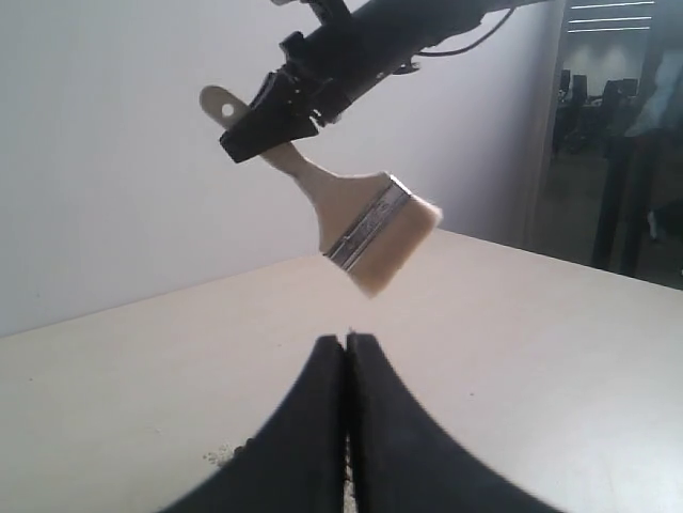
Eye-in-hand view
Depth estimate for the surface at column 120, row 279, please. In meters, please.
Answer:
0.710m
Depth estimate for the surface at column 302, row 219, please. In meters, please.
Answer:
0.890m
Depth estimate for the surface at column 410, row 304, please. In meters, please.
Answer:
0.726m
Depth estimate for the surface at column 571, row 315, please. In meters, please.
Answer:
0.689m
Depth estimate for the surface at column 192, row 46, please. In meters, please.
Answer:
0.688m
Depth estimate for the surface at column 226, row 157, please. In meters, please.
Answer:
0.763m
